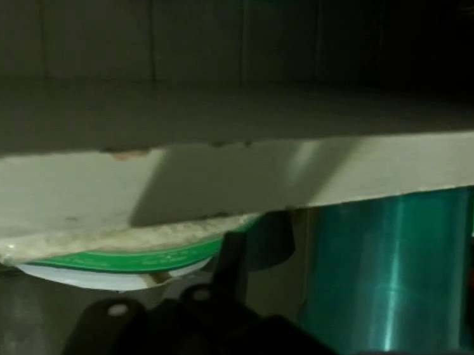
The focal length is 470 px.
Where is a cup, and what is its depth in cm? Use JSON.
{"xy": [390, 273], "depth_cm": 19.4}
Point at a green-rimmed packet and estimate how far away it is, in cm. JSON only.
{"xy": [126, 257], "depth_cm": 17.3}
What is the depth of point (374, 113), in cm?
20.7
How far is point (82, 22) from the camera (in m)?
0.350
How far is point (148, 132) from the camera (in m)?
0.130
